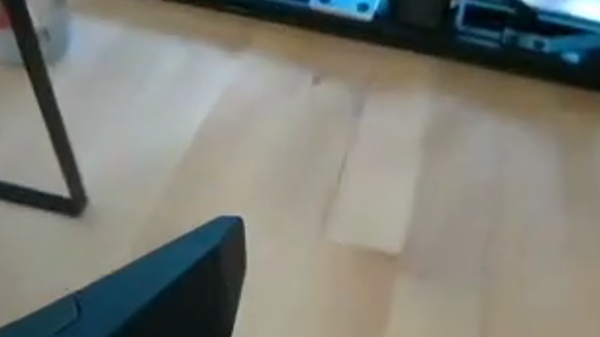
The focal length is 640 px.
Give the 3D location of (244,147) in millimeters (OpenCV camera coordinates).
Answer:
(-33, -13, 404)

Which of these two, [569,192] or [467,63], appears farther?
[467,63]

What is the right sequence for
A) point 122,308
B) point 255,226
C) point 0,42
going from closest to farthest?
point 122,308
point 255,226
point 0,42

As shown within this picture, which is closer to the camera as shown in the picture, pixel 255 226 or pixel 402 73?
pixel 255 226

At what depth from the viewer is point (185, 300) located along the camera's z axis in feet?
0.286

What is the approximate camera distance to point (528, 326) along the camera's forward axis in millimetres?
322

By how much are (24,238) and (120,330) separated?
30.8cm

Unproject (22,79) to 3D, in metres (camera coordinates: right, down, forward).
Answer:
(-0.180, -0.059, 0.441)

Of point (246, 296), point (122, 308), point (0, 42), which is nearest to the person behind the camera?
point (122, 308)

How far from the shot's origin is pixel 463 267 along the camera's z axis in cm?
34.6

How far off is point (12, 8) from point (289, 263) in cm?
17.7

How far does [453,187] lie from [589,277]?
0.310 ft

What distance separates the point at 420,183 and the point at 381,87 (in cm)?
9.2

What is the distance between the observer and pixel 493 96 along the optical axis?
17.58 inches

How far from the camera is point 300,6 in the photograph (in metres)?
0.482

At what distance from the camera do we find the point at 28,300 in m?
0.330

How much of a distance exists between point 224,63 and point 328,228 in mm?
161

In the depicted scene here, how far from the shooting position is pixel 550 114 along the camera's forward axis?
1.428ft

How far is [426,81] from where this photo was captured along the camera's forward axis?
45.6cm

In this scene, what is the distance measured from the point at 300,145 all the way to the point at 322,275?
0.097 metres

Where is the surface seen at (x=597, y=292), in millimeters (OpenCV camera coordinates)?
(164, 69, 335)

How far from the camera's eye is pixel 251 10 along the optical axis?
1.629ft
